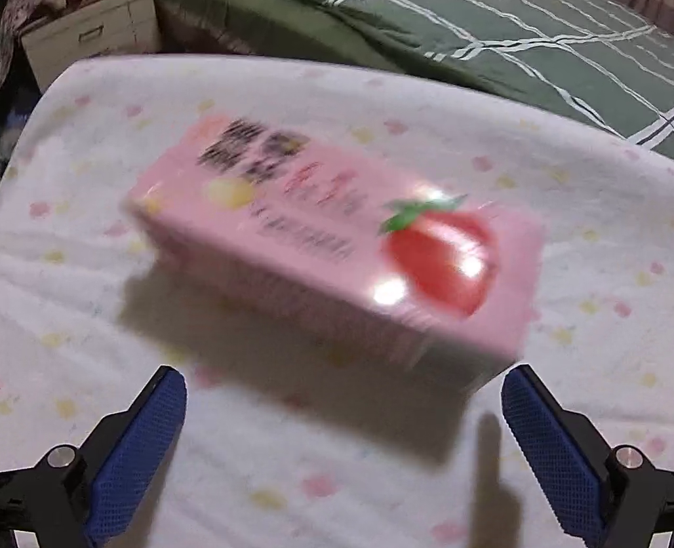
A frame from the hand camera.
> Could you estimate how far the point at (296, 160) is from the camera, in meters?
Around 0.118 m.
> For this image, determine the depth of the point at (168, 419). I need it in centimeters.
That's 9.9 cm.
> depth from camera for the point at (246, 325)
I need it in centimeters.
Roughly 13.1 cm from the viewpoint.
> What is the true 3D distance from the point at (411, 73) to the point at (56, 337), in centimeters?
Estimated: 71.1 cm.
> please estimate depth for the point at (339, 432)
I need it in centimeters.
The point at (339, 432) sits about 11.3 cm away.
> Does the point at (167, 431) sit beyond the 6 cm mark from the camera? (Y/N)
Y
